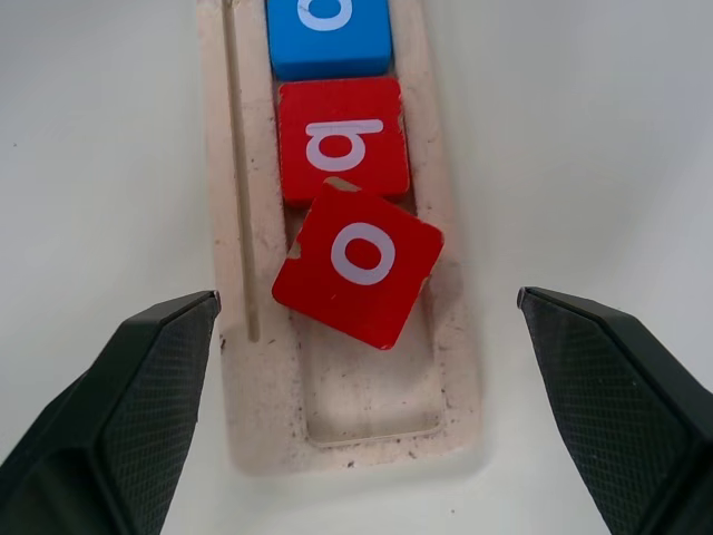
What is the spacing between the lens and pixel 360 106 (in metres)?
0.113

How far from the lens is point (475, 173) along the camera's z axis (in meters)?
0.121

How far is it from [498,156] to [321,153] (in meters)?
0.050

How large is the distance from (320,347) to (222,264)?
0.105 feet

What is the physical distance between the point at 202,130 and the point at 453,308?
0.270 ft

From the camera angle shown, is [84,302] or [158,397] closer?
[158,397]

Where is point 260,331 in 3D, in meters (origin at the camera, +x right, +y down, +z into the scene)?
(-0.022, 0.016, 0.107)

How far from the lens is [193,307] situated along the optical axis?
0.087 m

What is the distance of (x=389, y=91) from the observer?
11.4cm

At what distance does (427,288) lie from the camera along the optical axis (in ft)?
0.370

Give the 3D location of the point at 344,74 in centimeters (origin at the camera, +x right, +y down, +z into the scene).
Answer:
(-0.2, -5.2, 11.7)

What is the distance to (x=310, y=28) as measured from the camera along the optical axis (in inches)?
4.52

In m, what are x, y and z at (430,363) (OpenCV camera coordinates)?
(0.020, 0.024, 0.111)

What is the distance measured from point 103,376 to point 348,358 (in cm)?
6.0

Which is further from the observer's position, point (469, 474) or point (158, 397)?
point (469, 474)

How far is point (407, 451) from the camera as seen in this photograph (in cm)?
10.6

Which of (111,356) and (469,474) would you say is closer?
(111,356)

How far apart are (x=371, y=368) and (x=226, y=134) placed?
71mm

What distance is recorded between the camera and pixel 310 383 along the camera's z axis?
109 millimetres

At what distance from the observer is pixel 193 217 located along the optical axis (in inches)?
4.57

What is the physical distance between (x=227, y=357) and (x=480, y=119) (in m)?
0.093
